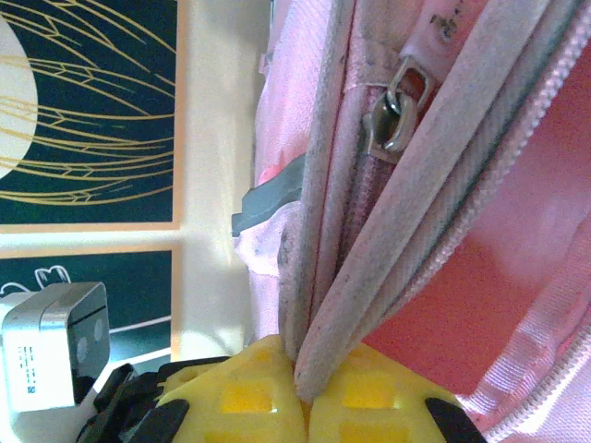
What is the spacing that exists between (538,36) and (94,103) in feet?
1.71

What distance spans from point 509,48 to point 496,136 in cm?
1.6

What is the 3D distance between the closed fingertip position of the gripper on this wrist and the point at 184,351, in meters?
0.55

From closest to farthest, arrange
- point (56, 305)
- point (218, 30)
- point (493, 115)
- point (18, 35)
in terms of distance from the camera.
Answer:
point (493, 115) < point (56, 305) < point (18, 35) < point (218, 30)

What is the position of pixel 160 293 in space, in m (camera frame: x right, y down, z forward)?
(-0.205, 0.104, 0.552)

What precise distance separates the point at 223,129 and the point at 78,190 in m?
0.22

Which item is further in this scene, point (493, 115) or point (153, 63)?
point (153, 63)

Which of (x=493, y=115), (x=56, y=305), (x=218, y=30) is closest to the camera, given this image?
(x=493, y=115)

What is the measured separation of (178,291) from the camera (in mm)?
565

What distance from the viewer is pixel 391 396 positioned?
0.214ft

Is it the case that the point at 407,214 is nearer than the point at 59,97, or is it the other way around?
the point at 407,214

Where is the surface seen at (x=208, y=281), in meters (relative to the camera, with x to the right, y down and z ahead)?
(-0.140, 0.091, 0.587)

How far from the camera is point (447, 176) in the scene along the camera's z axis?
0.07 metres

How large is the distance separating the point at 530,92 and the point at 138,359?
60.6 cm

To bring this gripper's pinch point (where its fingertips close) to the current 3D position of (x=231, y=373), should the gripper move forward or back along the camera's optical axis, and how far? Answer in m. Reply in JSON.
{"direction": "back", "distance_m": 0.020}

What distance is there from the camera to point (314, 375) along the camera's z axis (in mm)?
68

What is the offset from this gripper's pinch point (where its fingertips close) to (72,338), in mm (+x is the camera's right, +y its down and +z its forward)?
(-95, 13, 57)

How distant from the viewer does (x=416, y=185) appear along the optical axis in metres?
0.07

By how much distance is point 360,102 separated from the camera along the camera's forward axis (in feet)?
0.27

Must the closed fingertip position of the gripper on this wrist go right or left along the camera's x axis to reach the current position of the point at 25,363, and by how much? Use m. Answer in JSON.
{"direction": "left", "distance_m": 0.111}

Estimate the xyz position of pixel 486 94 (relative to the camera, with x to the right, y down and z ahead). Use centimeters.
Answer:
(3.6, -2.4, 6.7)

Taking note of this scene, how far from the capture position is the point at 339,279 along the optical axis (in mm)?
73

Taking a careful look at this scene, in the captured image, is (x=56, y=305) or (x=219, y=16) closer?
(x=56, y=305)

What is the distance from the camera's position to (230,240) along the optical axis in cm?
59.2

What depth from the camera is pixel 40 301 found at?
154mm

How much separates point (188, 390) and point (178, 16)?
55.5cm
